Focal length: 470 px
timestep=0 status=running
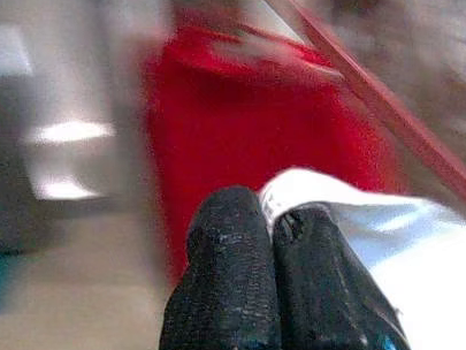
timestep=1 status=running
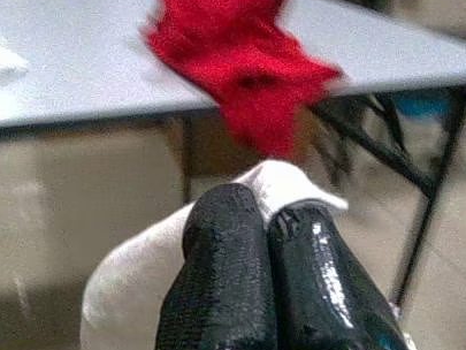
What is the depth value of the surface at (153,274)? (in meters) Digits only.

0.109

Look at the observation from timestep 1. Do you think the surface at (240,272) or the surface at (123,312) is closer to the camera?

surface at (240,272)

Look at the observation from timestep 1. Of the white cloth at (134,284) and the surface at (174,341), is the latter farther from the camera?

No.

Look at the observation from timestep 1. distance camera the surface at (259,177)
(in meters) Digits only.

0.097

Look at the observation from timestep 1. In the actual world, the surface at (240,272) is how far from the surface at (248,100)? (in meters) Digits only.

0.449

